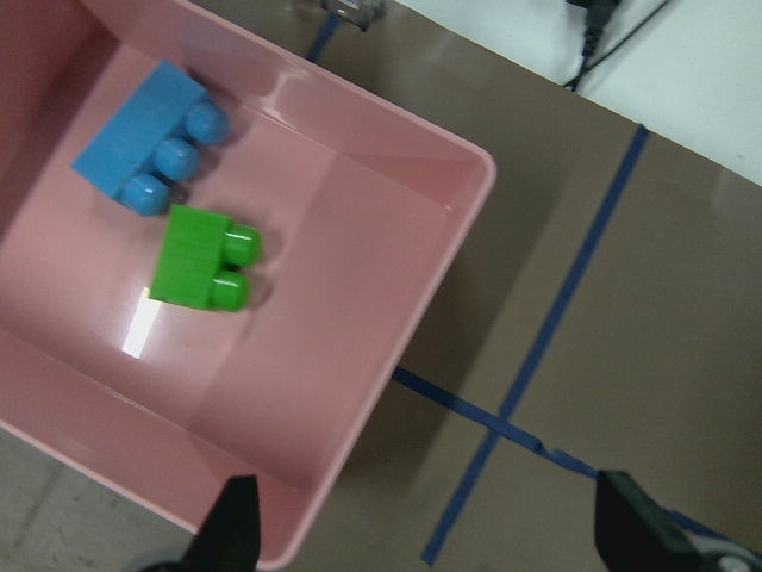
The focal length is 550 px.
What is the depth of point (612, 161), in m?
0.39
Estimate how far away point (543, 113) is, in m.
0.40
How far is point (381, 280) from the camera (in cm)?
38.3
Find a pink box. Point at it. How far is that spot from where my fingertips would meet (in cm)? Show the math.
Where the fingertips would meet: pixel (424, 485), depth: about 16.0 cm
Pink box: pixel (164, 399), depth: about 37.7 cm
Ahead = object depth - fingertip depth = 37.7 - 16.0 = 21.7 cm
Right of the fingertips: about -16.1 cm
Down from the fingertips: about 2.0 cm
Total distance = sqrt(ahead^2 + right^2 + down^2) = sqrt(21.7^2 + (-16.1)^2 + 2.0^2) = 27.1 cm
